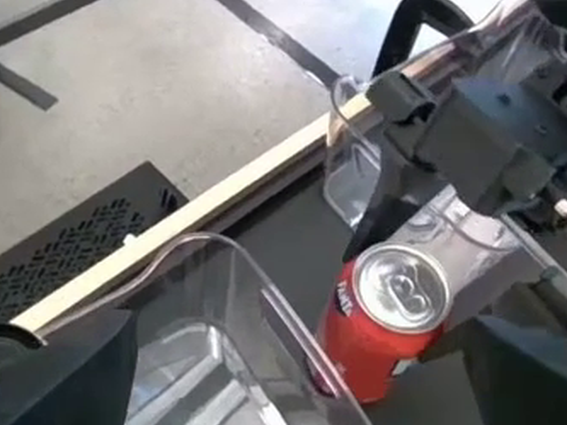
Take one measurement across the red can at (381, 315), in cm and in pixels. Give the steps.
Physical size: about 5.9 cm
Edges: (339, 277), (421, 353)
Size in pixels = sqrt((421 - 339)^2 + (353 - 277)^2) = 112 px
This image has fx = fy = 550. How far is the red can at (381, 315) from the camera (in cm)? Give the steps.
Depth = focal length * physical size / size in pixels = 550 * 5.9 / 112 = 29.0 cm
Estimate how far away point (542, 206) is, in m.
0.231
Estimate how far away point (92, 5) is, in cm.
179.5
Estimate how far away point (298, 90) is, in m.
1.672
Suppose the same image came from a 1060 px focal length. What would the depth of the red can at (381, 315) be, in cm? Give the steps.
Depth = focal length * physical size / size in pixels = 1060 * 5.9 / 112 = 55.8 cm
